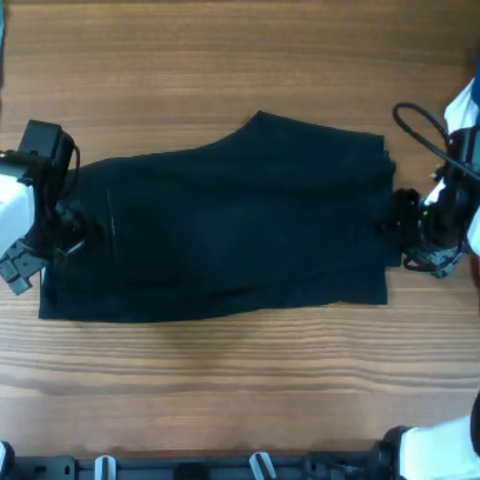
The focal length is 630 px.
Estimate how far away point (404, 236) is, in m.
0.788
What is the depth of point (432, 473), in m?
0.614
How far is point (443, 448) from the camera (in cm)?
59.4
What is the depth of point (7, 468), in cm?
70.0
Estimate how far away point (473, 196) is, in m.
0.618
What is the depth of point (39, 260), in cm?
78.0
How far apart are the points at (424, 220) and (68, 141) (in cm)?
43.3
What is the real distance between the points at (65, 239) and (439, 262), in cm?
46.9
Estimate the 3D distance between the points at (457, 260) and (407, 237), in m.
0.069
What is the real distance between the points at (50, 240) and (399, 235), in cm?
43.0
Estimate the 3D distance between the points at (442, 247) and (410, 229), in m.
0.053
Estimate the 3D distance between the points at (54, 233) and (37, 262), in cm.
5.9
